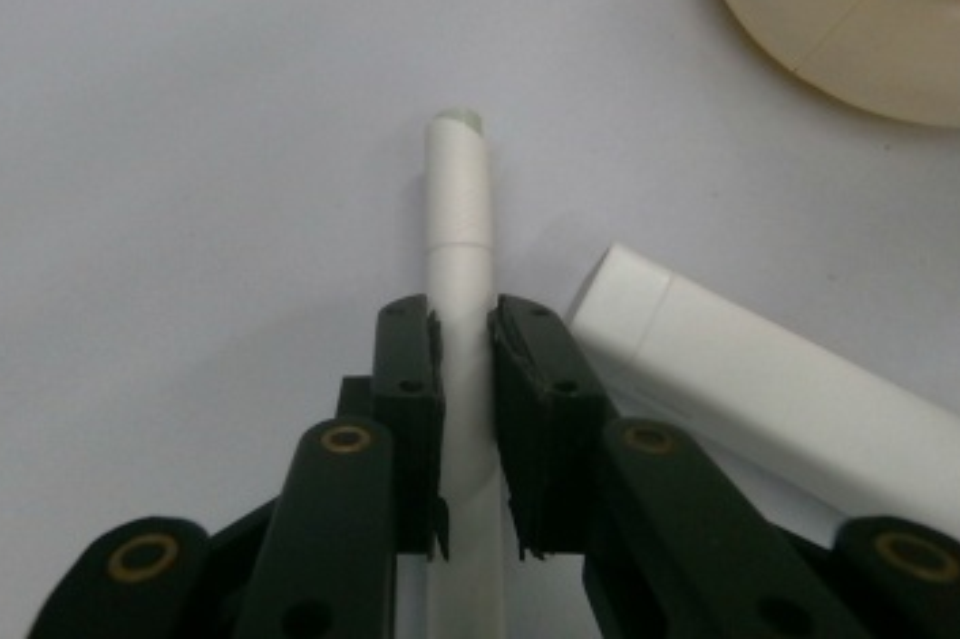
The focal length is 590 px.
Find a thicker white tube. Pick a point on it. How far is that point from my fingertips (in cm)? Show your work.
Where the fingertips would meet: pixel (453, 352), depth ≈ 11.4 cm
Thicker white tube: pixel (776, 395), depth ≈ 9.5 cm
Ahead = object depth - fingertip depth = 9.5 - 11.4 = -1.9 cm
Right of the fingertips ≈ 5.1 cm
Down from the fingertips ≈ 0.6 cm
Total distance = √(ahead² + right² + down²) = √((-1.9)² + 5.1² + 0.6²) = 5.5 cm
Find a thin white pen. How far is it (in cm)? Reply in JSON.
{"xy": [458, 243], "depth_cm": 9.9}
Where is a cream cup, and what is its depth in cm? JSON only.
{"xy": [874, 55], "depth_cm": 11.1}
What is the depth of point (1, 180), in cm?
13.0
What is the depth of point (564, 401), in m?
0.070
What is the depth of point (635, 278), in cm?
10.1
